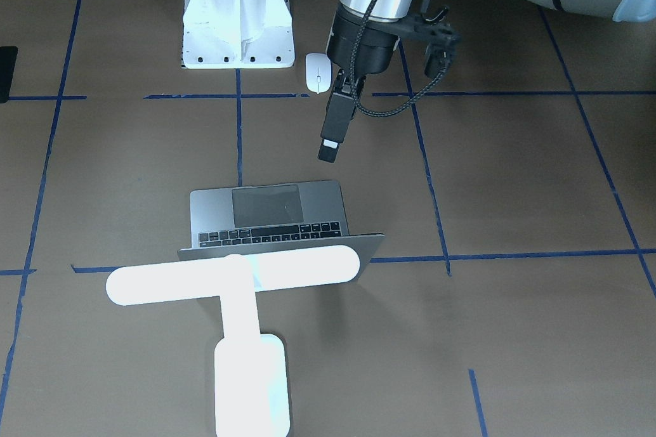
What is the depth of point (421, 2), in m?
0.446
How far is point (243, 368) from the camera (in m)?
0.433
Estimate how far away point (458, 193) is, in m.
0.919
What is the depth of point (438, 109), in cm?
101.2
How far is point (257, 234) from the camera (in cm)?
85.1
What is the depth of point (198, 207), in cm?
87.2
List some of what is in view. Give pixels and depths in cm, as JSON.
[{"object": "grey laptop", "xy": [228, 221], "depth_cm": 86.1}, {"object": "white desk lamp", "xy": [252, 368], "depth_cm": 43.5}]
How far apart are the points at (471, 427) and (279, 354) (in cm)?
34.1
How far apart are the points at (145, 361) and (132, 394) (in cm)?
5.5
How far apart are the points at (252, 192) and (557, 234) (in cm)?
62.5
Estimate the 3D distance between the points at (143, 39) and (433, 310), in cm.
89.4
